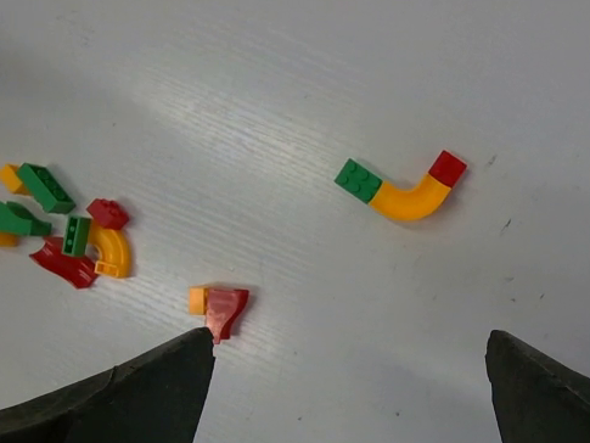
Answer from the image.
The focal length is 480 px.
Please report the left/right offset of the green brick at (37, 179) from the gripper.
(A) left: 7.6 inches
(B) right: 7.6 inches
-> A
Hey, is the red lego at (107, 213) within 10 inches of your fingertips right now?
(A) No
(B) Yes
-> B
how far do the fingers have to go forward to get to the green brick at (37, 179)
(A) 13.5 inches
(B) 8.8 inches
(C) 5.7 inches
-> C
